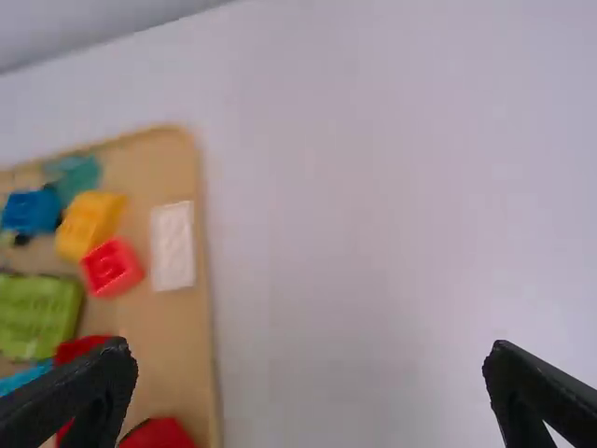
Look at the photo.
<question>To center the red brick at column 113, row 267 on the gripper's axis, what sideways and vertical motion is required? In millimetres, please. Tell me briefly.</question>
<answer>It's 138mm left and 66mm down in the gripper's frame.</answer>
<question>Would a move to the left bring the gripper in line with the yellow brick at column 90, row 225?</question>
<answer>yes</answer>
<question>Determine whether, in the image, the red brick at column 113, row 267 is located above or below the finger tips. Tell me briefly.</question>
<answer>In the image, the red brick at column 113, row 267 is above the finger tips.</answer>
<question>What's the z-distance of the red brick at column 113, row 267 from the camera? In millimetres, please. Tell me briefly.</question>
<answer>258mm or so.</answer>
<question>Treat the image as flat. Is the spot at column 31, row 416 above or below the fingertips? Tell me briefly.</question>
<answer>The spot at column 31, row 416 appears below the fingertips in the image.</answer>
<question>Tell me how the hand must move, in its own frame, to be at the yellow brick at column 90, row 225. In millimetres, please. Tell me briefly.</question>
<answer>The gripper should go 164mm left, 46mm down and 176mm forward.</answer>
